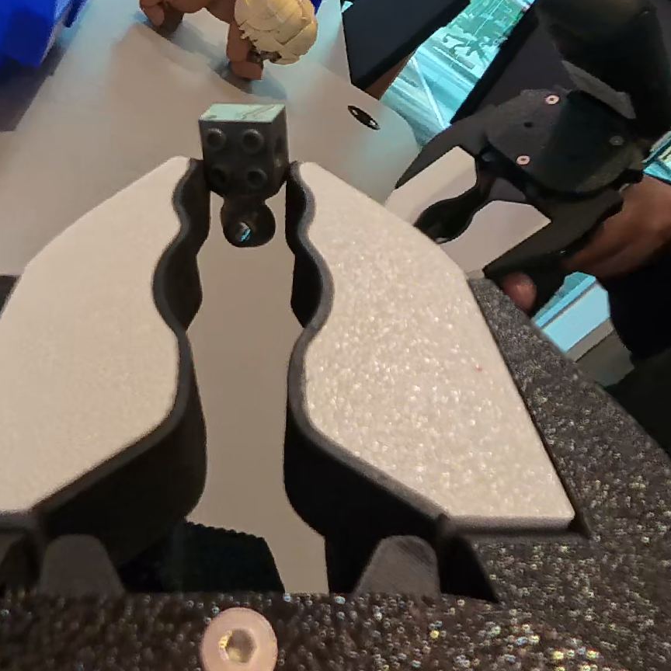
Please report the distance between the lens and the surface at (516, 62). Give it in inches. Approximately 34.8 inches.
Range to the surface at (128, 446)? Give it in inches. Its depth is about 2.7 inches.
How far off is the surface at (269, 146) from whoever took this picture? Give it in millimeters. Close to 121 millimeters.
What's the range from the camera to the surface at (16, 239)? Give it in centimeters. Somewhere near 21.3 centimeters.
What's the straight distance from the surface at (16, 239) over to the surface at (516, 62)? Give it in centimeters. Straight line: 85.0 centimeters.
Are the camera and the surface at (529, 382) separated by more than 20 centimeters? no
